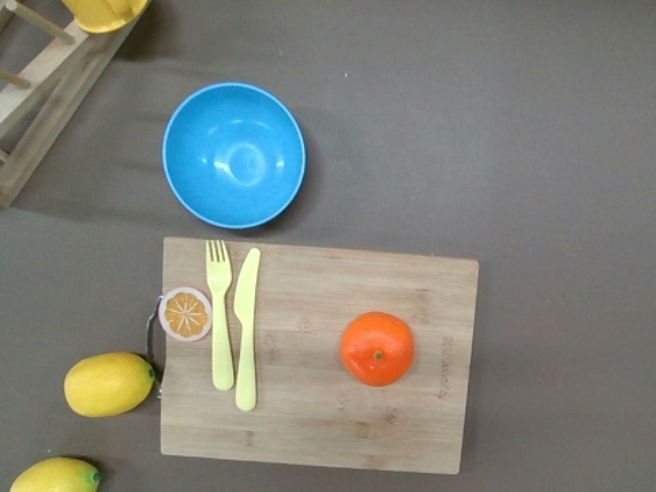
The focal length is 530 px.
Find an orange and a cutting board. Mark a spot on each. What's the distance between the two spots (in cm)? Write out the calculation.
Orange: pixel (377, 349), depth ≈ 50.6 cm
Cutting board: pixel (317, 417), depth ≈ 57.2 cm
Gap across the image ≈ 10.4 cm
Depth gap = 57.2 − 50.6 = 6.6 cm
Distance = √(gap across the image² + depth gap²) = √(10.4² + 6.6²) = 12.3 cm
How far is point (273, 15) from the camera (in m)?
0.532
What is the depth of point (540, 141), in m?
0.553
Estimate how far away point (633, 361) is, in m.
0.584
